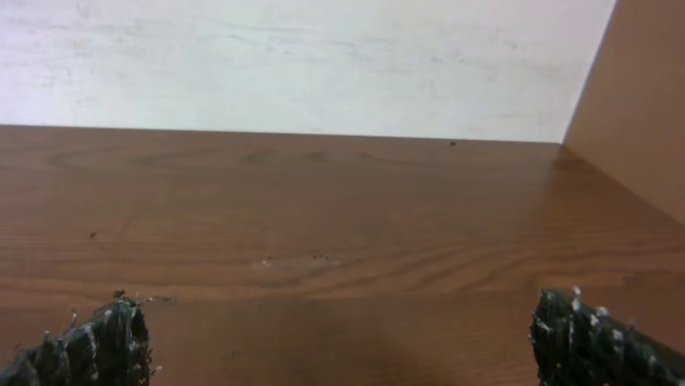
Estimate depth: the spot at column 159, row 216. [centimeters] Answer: Approx. 39.7 cm.
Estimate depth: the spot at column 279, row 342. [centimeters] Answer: Approx. 28.3 cm.
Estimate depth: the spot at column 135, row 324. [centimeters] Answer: Approx. 9.0 cm.
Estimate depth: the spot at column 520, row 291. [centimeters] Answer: Approx. 35.7 cm.
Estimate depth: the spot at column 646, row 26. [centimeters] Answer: Approx. 55.4 cm.
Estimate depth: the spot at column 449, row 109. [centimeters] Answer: Approx. 64.1 cm.
